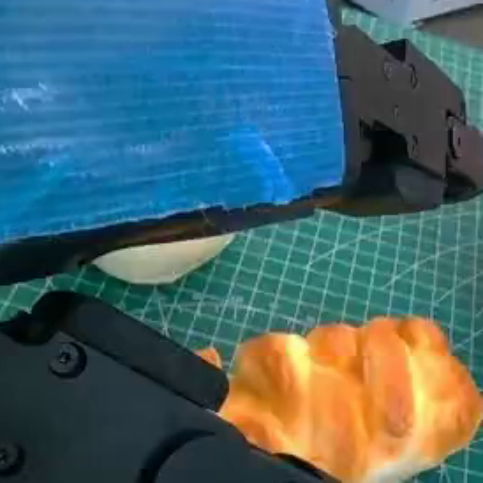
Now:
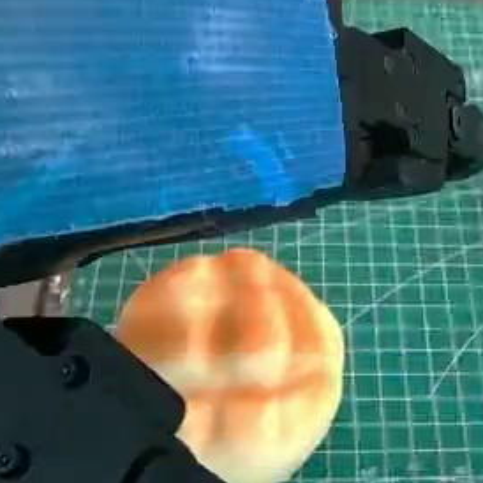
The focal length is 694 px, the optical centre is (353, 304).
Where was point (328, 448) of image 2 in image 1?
[205, 272]
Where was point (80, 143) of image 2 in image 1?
on the gripper
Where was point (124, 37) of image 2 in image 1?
on the gripper
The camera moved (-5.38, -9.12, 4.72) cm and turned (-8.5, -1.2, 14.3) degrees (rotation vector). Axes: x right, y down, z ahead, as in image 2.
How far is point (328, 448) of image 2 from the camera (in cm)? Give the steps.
Same point in image 1: (205, 272)
Lens distortion: small
Corrected for the turn = (205, 272) rotated by (8.5, 1.2, -14.3) degrees = (202, 205)
Disparity in y = 205 - 448 = -243 px
Pixels from centre = 205 - 304 = -99 px
Depth = (focal length * move down - pixels from centre * move ahead) / disparity = (694 * (-9.12) - (-99) * 4.72) / (-243) = (-6329.28 - (-467.28)) / (-243) = -5862 / (-243) = 24.1 cm
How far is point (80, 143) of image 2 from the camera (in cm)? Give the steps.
Same point in image 1: it moves with the camera, so can't triangulate
Depth by eye ≈ 6.3 cm
